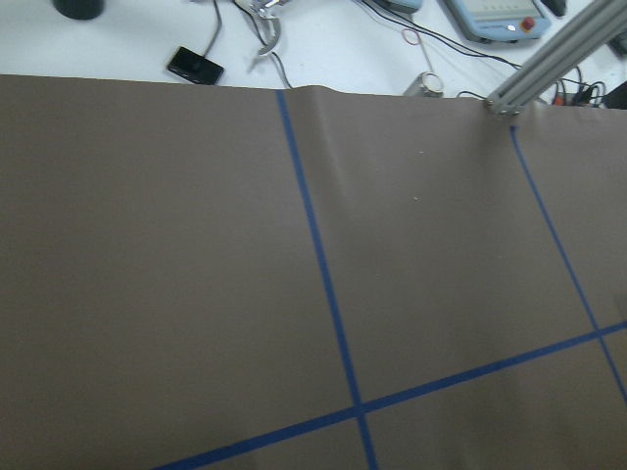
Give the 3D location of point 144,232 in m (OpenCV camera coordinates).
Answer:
(-0.162, -0.004, 0.436)

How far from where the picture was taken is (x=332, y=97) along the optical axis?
58.7 cm

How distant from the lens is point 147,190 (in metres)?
0.453

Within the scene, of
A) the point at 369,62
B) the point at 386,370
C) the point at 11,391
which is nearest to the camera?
the point at 11,391

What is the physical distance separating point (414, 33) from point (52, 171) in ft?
2.356

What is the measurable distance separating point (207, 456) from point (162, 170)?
275mm

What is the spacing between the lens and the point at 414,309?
0.516 meters

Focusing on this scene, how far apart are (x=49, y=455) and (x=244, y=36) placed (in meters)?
0.616

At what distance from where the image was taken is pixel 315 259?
493 mm

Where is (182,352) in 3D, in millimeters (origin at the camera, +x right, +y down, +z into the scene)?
(-117, 104, 407)

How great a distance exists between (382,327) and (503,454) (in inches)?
7.46

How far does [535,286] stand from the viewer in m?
0.593

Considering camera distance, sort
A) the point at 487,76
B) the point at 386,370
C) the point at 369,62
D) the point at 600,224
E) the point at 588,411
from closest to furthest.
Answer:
the point at 386,370 < the point at 588,411 < the point at 600,224 < the point at 369,62 < the point at 487,76

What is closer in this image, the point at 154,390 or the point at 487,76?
the point at 154,390

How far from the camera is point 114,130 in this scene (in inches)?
18.28

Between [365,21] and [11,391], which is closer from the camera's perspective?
[11,391]

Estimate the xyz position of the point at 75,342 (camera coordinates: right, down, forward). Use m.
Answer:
(-0.198, 0.088, 0.379)

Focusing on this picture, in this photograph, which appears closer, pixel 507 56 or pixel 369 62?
pixel 369 62

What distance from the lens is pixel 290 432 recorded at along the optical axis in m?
0.414

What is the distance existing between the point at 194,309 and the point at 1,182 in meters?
0.205

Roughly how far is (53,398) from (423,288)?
1.256ft

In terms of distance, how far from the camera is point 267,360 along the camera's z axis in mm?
432

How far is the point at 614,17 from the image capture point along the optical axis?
0.547 m
